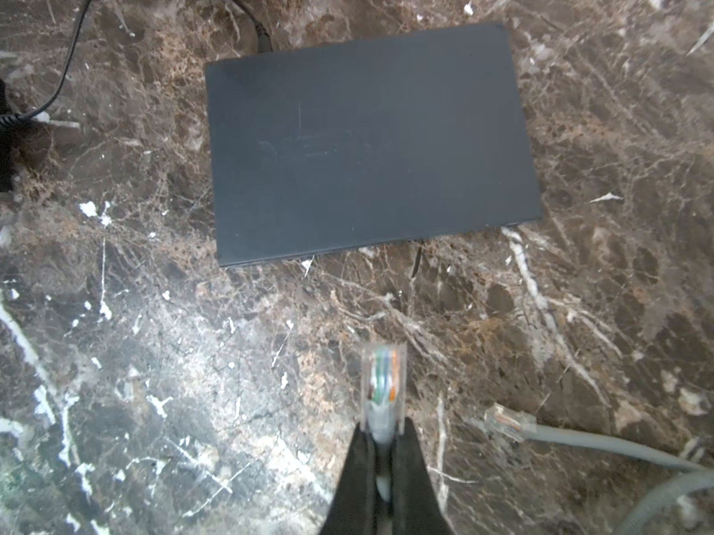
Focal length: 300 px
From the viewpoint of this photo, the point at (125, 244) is 18.2 cm away.
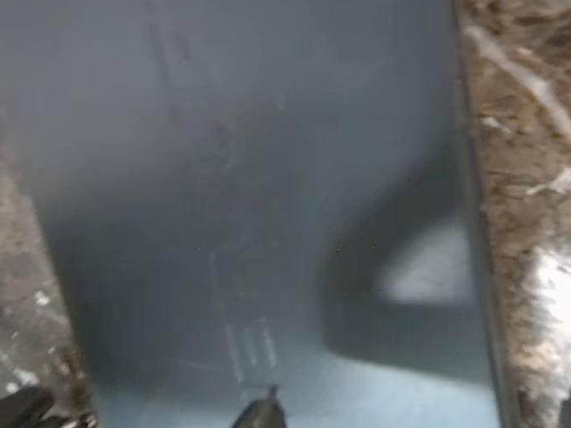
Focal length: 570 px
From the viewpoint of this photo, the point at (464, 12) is 10.0 cm away.
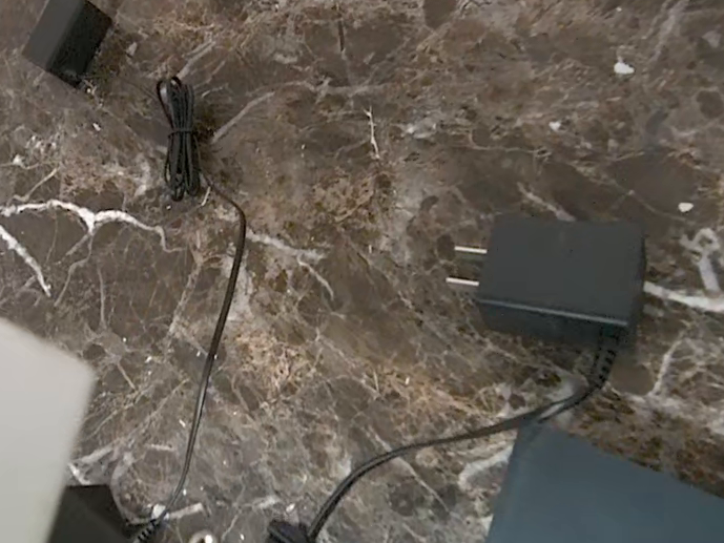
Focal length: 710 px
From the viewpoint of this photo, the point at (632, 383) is 26.0 cm away.
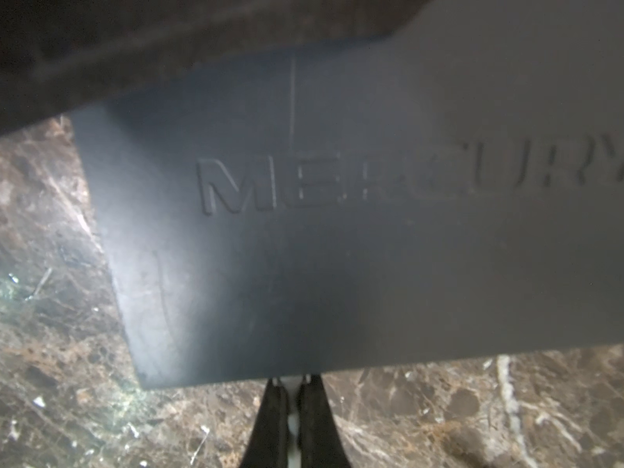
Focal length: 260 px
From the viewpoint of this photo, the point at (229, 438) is 11.7 cm away.
